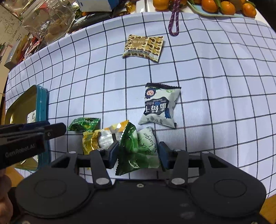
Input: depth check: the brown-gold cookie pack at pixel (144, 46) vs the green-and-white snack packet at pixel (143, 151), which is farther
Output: brown-gold cookie pack
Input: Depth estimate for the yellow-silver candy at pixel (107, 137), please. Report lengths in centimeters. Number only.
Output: 17.4
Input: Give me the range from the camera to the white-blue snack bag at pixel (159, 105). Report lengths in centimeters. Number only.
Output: 16.0
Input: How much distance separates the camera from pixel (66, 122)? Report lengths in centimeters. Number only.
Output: 22.3
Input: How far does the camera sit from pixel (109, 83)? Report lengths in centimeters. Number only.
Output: 21.5
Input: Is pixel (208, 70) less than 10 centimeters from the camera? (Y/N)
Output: N.
